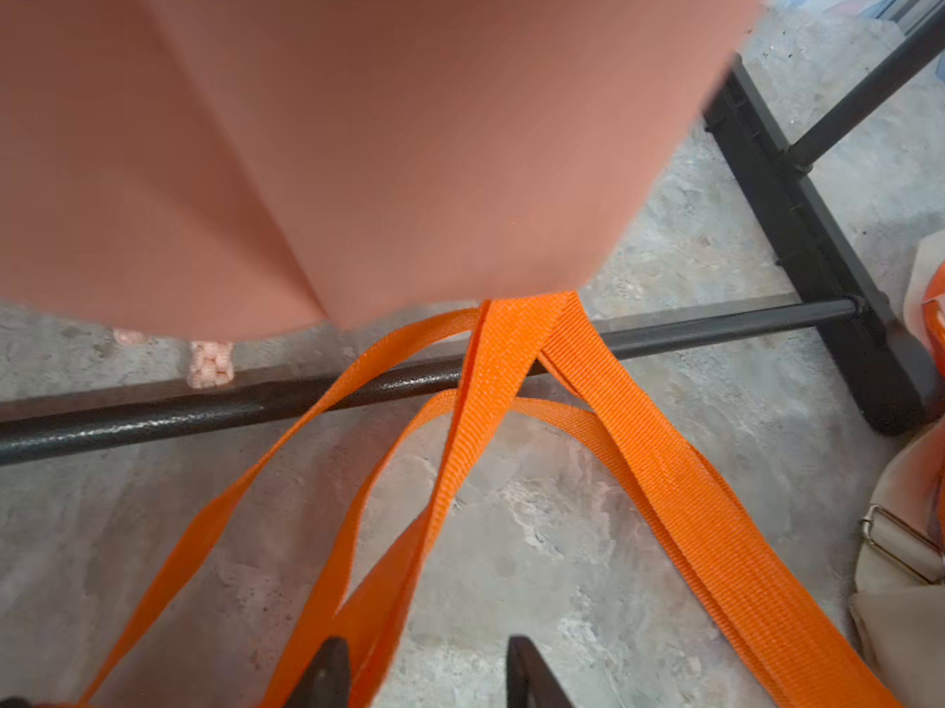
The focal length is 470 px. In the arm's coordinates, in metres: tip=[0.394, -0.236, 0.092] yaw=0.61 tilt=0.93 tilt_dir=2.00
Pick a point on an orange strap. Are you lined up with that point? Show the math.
Orange strap: pixel (677, 514)
Going straight down, the gripper lands at: (377, 642)
Offset right in the image ≈ 0.116 m
Offset up in the image ≈ 0.042 m
Image right, in the arm's axes = (cos(yaw), sin(yaw)) = (cos(0.61), sin(0.61)) = (0.820, 0.573)
Image up, in the arm's axes = (-sin(yaw), cos(yaw)) = (-0.573, 0.820)
Move = offset right · image right + offset up · image up = 0.116 · (0.820, 0.573) + 0.042 · (-0.573, 0.820) = (0.071, 0.101) m
Goal = tip + move = (0.394, -0.236) + (0.071, 0.101) = (0.465, -0.135) m
Length of the move = √(0.071² + 0.101²) = 0.123 m
Lined up (within 0.02 m)? 0.123 ≥ 0.02, so no
